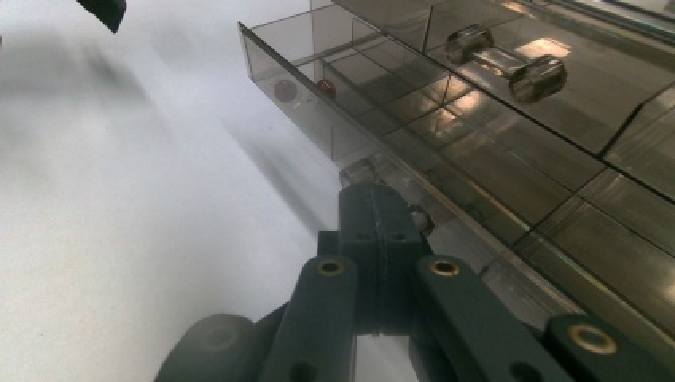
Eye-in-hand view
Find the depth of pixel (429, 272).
6.8 centimetres.

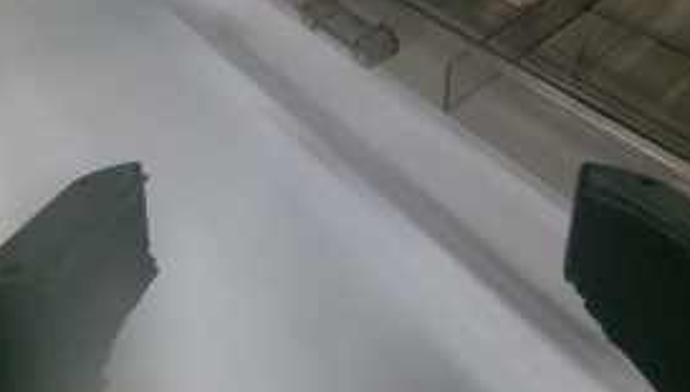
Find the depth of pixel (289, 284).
15.9 centimetres.

